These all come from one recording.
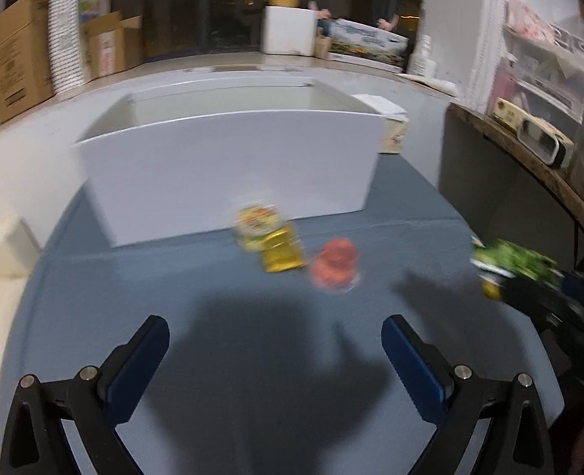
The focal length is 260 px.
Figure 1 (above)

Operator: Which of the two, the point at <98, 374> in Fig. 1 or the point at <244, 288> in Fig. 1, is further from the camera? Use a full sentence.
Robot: When the point at <98, 374> in Fig. 1 and the point at <244, 288> in Fig. 1 are compared by camera distance, the farther is the point at <244, 288> in Fig. 1.
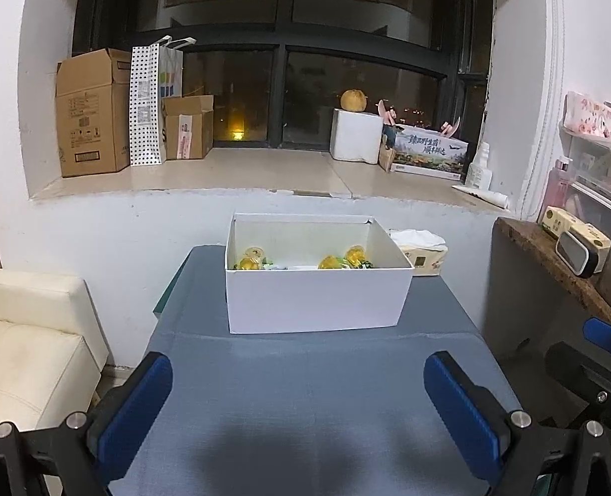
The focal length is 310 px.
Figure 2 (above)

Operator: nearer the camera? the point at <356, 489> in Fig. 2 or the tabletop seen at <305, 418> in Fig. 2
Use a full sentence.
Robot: Comparing how far the point at <356, 489> in Fig. 2 and the tabletop seen at <305, 418> in Fig. 2 are from the camera, the nearer is the point at <356, 489> in Fig. 2.
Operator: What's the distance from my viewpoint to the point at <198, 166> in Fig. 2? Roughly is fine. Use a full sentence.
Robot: The point at <198, 166> in Fig. 2 is at a depth of 86 centimetres.
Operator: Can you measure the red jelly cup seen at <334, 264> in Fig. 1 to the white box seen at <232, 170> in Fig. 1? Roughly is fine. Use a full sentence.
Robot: The red jelly cup seen at <334, 264> in Fig. 1 and the white box seen at <232, 170> in Fig. 1 are 12 centimetres apart.
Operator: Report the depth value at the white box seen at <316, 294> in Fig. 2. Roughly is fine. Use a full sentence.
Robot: The camera is separated from the white box seen at <316, 294> in Fig. 2 by 44 centimetres.
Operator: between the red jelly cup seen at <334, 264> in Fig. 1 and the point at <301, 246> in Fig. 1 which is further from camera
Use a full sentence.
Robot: Of the red jelly cup seen at <334, 264> in Fig. 1 and the point at <301, 246> in Fig. 1, the one sitting further away is the point at <301, 246> in Fig. 1.
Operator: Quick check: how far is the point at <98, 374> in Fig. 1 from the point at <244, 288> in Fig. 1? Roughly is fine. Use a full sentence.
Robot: A string stretched from the point at <98, 374> in Fig. 1 to the point at <244, 288> in Fig. 1 would measure 15 centimetres.
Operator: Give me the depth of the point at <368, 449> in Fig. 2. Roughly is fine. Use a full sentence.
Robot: The point at <368, 449> in Fig. 2 has a depth from the camera of 30 centimetres.
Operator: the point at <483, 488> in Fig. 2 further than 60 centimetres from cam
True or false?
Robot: false
